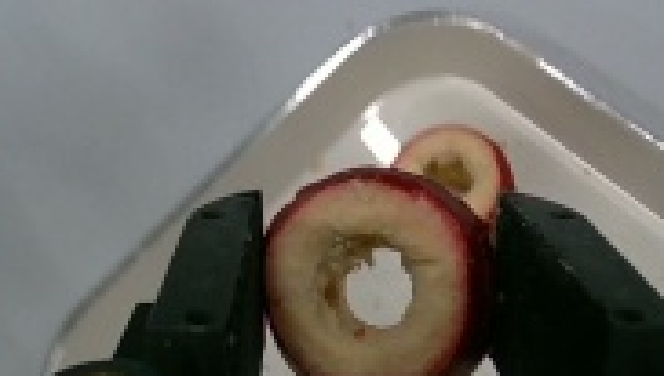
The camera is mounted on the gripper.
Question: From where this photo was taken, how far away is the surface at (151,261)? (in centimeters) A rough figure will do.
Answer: 21 cm

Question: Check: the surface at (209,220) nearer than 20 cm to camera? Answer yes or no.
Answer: Yes

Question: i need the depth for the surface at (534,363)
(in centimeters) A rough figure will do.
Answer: 8 cm

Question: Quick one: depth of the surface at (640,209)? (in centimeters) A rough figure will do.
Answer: 18 cm

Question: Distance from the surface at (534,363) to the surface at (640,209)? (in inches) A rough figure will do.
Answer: 4 in

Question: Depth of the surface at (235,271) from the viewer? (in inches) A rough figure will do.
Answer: 3 in

